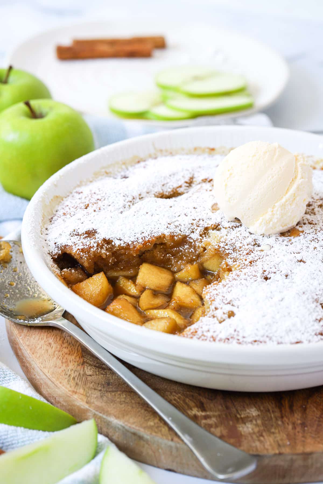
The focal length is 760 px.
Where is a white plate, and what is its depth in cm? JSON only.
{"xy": [141, 72], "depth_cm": 73.5}
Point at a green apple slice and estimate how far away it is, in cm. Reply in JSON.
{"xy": [210, 104], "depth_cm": 63.2}
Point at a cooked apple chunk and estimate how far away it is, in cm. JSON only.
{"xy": [167, 314], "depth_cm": 41.4}
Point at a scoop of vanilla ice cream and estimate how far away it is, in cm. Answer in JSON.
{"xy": [263, 187], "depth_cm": 43.1}
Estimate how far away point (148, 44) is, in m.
0.764
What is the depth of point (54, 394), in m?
0.402
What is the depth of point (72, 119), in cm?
54.5
